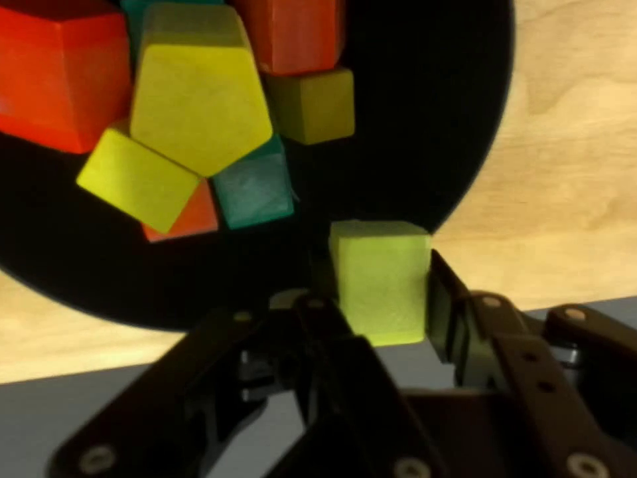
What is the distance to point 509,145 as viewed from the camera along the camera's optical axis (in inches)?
9.85

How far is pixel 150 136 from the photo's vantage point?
0.126 metres

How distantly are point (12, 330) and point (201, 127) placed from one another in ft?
0.648

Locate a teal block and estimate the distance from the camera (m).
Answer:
[259, 189], 0.175 m

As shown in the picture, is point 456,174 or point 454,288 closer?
point 454,288

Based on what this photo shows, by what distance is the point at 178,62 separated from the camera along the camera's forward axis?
11.6 centimetres

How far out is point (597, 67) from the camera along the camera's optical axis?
23.3 cm

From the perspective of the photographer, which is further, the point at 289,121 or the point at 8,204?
the point at 289,121

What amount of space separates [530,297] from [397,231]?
0.226m

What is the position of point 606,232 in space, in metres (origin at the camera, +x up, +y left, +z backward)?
(0.004, -0.180, -0.316)

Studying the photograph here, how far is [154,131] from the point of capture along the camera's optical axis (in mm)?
125

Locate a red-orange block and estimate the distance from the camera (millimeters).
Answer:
(56, 79), 134 millimeters

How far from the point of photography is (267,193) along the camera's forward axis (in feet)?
0.580

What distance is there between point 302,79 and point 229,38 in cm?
4.8

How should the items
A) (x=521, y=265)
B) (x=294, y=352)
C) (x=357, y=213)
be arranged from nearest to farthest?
(x=294, y=352)
(x=357, y=213)
(x=521, y=265)

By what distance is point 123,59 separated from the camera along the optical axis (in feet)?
0.473

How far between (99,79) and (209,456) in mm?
110

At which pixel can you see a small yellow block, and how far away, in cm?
(135, 180), 13.1 cm

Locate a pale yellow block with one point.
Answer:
(381, 271)

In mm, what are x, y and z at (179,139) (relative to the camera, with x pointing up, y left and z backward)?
(27, 37, -128)

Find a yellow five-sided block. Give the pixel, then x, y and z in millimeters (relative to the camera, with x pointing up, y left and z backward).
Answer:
(202,109), at (34, 30, -125)

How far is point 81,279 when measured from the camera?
5.67 inches
